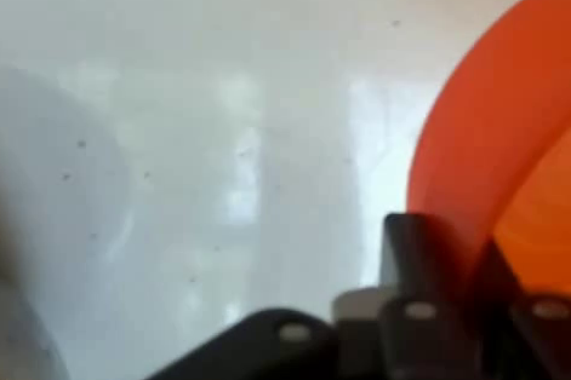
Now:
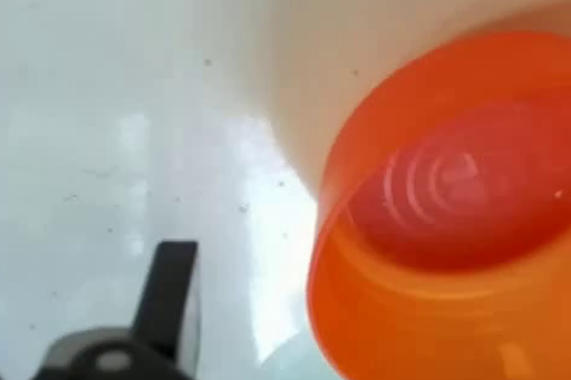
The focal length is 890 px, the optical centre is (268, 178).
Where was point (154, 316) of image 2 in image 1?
[407, 268]
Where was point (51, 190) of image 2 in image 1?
[226, 143]
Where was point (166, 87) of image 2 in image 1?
[349, 42]
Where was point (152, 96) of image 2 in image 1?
[334, 50]
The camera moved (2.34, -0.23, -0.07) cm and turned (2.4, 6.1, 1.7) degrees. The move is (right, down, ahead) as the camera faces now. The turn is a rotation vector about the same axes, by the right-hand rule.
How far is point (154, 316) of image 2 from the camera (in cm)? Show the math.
In image 1: (407, 268)
Lens distortion: small
Corrected for the turn = (407, 268) rotated by (-2.4, -6.1, -1.7) degrees = (315, 302)
Shift in x = 315 - 154 = 161 px
Pixels from centre = 315 - 268 = 47 px
Depth = (focal length × move right - pixels from centre × move ahead) / shift = (890 × 2.34 - 47 × (-0.07)) / 161 = (2082.6 - (-3.29)) / 161 = 2085.89 / 161 = 13.0 cm
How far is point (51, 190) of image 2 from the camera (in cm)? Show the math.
In image 1: (226, 143)
Lens distortion: small
Corrected for the turn = (226, 143) rotated by (-2.4, -6.1, -1.7) degrees = (130, 183)
Shift in x = 130 - 51 = 79 px
Pixels from centre = 130 - 268 = -138 px
Depth = (focal length × move right - pixels from centre × move ahead) / shift = (890 × 2.34 - (-138) × (-0.07)) / 79 = (2082.6 - 9.66) / 79 = 2072.94 / 79 = 26.2 cm
